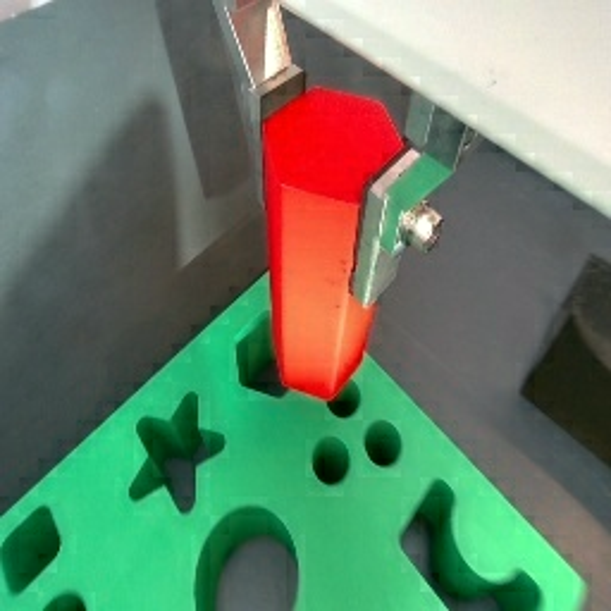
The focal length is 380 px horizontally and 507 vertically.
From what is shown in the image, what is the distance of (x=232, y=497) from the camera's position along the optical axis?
0.206m

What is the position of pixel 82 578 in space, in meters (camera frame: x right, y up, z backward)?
(-0.110, -0.104, -0.189)

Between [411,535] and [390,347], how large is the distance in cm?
11.1

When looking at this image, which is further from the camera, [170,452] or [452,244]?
[452,244]

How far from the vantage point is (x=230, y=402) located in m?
0.234

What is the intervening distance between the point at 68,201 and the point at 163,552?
190 millimetres

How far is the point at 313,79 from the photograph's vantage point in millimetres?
367

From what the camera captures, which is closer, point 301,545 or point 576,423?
point 301,545

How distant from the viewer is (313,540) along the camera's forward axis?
195 millimetres

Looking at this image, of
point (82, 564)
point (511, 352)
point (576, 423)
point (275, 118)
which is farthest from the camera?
point (511, 352)

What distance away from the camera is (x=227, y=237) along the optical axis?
1.057 feet

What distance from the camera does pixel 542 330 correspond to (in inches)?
12.25

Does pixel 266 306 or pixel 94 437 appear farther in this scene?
pixel 266 306

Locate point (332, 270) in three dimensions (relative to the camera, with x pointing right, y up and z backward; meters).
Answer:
(0.013, 0.010, -0.139)

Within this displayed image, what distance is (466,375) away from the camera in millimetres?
294

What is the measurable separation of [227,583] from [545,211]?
0.389 metres

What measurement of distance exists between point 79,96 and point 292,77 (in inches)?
8.30

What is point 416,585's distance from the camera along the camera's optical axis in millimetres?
183

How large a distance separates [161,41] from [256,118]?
0.218m

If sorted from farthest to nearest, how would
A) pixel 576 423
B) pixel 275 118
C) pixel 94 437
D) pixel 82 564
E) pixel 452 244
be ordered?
1. pixel 452 244
2. pixel 576 423
3. pixel 94 437
4. pixel 82 564
5. pixel 275 118

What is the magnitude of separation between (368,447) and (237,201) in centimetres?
18.9

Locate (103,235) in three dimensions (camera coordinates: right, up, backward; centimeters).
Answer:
(-14.3, 4.0, -27.3)

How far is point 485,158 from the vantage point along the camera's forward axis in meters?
0.423
